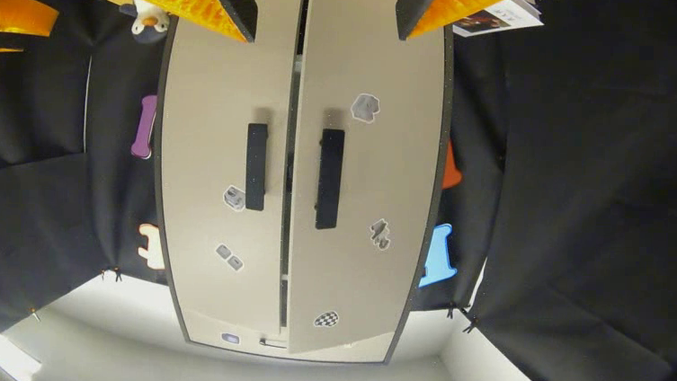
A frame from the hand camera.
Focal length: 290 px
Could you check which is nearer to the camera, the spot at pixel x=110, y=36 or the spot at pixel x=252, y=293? the spot at pixel x=252, y=293
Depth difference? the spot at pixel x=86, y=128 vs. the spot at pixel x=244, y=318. 262 mm
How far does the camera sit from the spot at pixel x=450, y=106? 418 mm
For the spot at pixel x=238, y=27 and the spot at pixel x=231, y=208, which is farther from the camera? the spot at pixel x=231, y=208
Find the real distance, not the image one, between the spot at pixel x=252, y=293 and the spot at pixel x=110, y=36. 1111 mm
